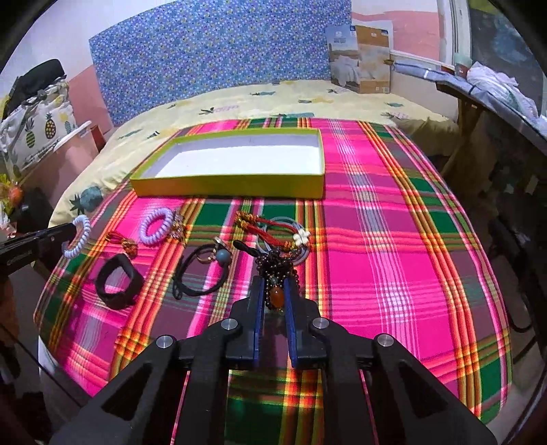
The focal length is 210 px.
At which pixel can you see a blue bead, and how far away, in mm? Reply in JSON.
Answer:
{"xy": [223, 256], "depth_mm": 182}

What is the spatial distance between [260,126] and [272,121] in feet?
0.128

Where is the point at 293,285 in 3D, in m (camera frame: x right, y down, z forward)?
(0.011, 0.029, 0.108)

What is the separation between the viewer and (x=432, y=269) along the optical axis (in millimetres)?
158

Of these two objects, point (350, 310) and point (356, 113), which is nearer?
point (350, 310)

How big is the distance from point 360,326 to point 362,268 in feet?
0.175

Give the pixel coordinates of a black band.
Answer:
[118,282]

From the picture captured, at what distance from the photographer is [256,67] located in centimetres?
116.5

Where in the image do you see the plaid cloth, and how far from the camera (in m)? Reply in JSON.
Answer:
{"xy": [393, 257], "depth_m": 0.174}

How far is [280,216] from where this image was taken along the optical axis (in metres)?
0.224

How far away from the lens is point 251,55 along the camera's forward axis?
1.088 m

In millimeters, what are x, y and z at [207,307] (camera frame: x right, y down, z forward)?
(-52, 63, 156)

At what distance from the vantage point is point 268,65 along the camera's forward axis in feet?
3.847

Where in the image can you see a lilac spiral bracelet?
(157,226)

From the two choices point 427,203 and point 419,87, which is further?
point 419,87

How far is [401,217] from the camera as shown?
0.689 feet

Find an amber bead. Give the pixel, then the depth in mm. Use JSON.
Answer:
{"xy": [277, 297], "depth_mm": 116}

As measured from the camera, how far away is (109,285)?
0.171 m

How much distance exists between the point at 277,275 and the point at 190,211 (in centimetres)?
16.0

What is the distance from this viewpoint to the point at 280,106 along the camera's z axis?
0.818m

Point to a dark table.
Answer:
[496, 103]

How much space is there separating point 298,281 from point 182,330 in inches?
4.03
